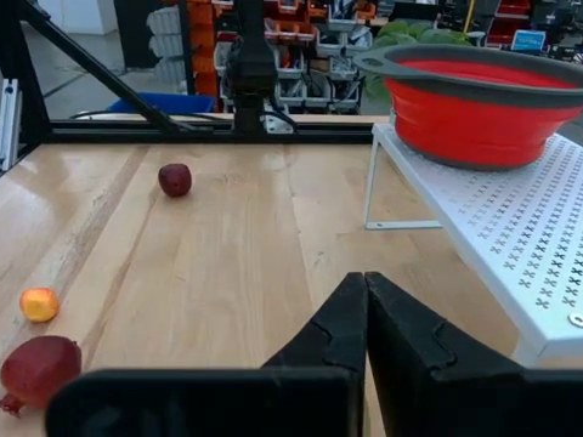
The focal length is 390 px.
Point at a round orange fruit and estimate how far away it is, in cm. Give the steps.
Position in the image: (39, 304)
Edges: (39, 288), (39, 322)
Apparent size = 322 - 288 = 34 px
True size ≈ 2.9 cm
Distance = focal length × true size / apparent size = 390 × 2.9 / 34 = 33.3 cm
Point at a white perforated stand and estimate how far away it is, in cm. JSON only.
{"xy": [582, 243], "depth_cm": 25.6}
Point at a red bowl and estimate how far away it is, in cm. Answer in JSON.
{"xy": [485, 101], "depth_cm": 28.6}
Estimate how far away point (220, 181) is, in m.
0.603
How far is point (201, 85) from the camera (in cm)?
274.0
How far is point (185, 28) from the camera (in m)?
2.517
